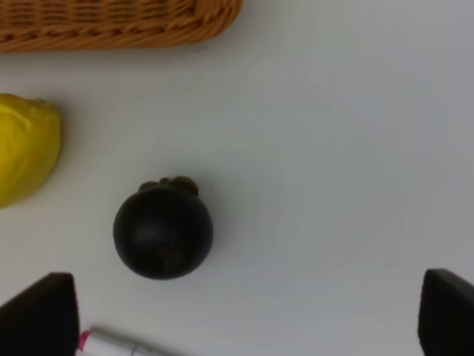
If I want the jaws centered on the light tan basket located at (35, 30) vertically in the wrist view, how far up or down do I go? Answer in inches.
up: 2.1

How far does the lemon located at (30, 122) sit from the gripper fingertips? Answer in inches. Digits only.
9.0

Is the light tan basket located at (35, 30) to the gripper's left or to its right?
left

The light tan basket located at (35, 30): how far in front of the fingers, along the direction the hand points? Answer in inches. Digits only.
7.6

